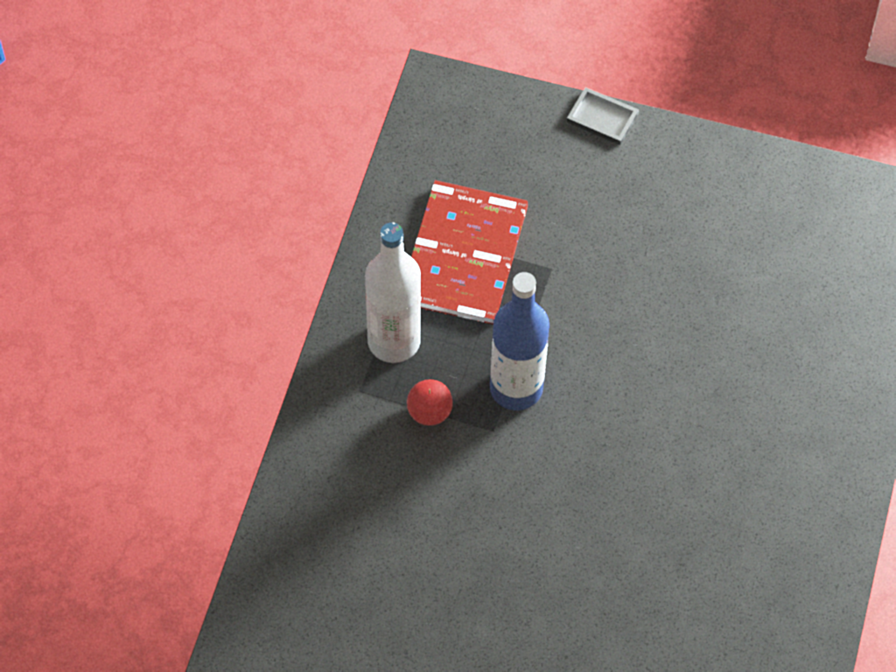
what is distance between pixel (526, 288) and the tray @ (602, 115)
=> approx. 58 cm
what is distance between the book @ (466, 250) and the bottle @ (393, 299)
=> approx. 27 cm
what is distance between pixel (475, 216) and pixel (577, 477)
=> approx. 44 cm
